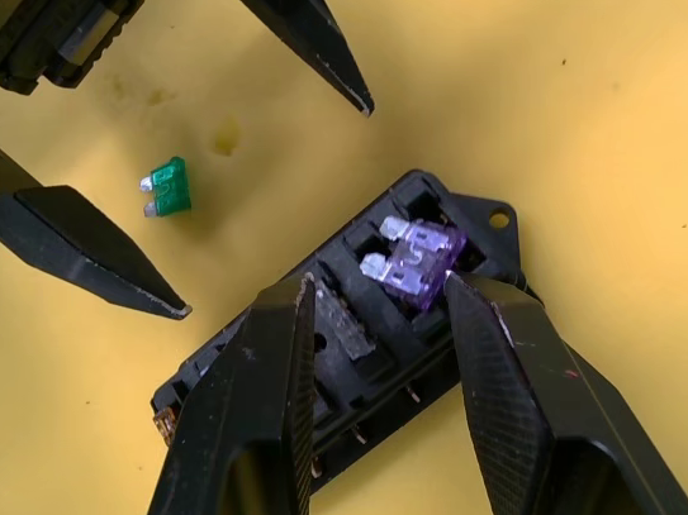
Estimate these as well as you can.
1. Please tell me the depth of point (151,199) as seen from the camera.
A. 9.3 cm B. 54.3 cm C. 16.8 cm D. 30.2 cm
C. 16.8 cm
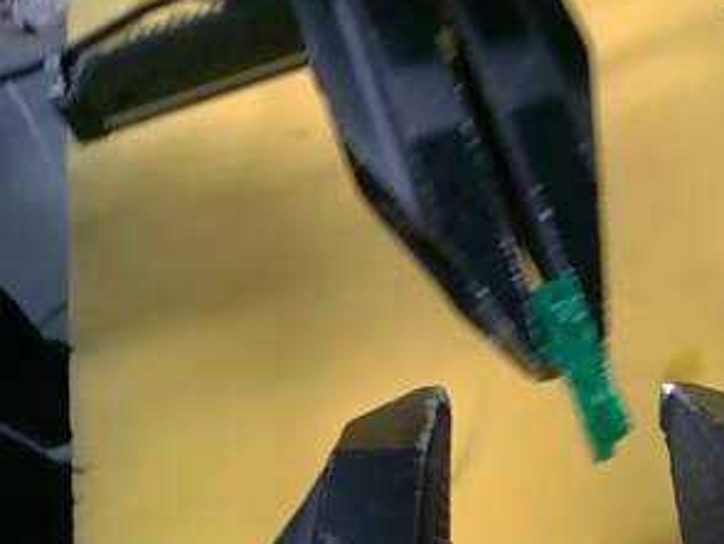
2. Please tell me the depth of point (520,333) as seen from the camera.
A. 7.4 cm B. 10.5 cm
B. 10.5 cm
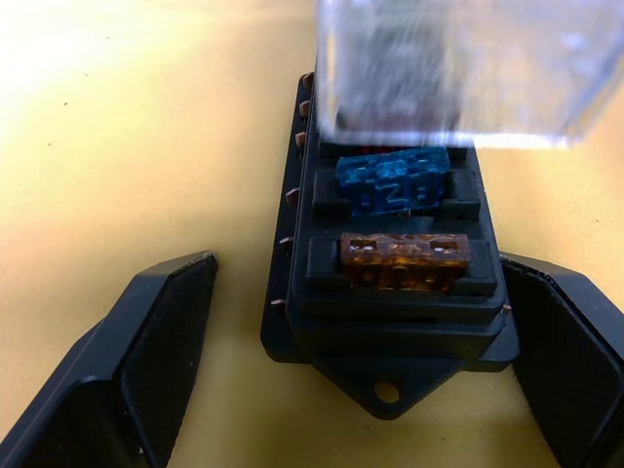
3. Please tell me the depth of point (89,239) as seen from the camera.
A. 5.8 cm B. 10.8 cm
B. 10.8 cm
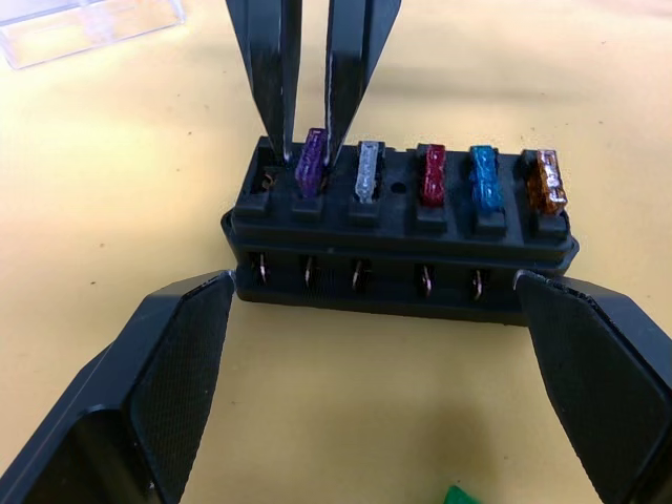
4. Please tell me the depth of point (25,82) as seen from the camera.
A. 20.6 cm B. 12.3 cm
A. 20.6 cm
